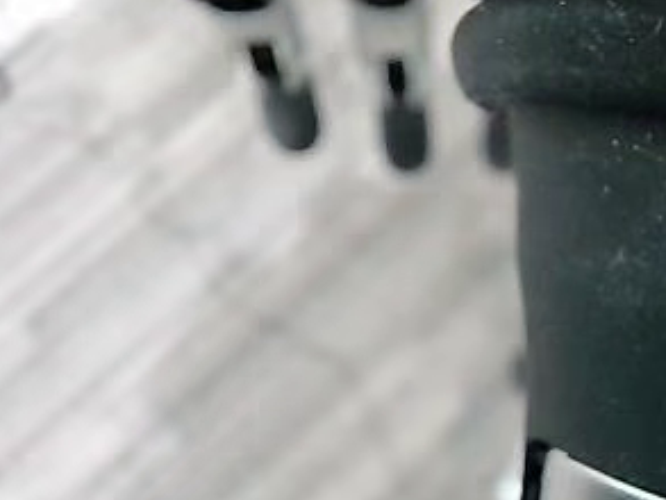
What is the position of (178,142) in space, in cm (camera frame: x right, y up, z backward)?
(-12.3, 8.7, -59.0)

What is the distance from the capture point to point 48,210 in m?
0.597

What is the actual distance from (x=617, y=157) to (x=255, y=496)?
0.544 metres

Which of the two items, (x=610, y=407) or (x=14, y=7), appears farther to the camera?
(x=14, y=7)

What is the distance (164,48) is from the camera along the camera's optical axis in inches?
23.59

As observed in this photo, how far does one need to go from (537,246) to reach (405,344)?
1.596ft

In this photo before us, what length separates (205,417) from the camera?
0.571 m

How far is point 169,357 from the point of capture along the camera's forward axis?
577 mm

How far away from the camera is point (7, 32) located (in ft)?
2.011

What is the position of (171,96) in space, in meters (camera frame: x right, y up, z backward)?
(-0.128, 0.124, -0.594)

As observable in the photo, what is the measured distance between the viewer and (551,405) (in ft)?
0.252

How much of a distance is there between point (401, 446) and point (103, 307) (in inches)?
10.50

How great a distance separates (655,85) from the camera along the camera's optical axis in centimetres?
6.7

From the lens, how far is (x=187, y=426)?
572 mm

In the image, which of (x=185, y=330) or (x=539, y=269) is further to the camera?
(x=185, y=330)

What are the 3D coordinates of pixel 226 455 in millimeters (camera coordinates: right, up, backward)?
(-85, -168, -567)

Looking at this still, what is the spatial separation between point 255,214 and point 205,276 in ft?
0.211

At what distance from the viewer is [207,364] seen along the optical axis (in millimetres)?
574

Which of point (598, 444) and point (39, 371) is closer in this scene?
point (598, 444)

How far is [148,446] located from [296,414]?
122mm
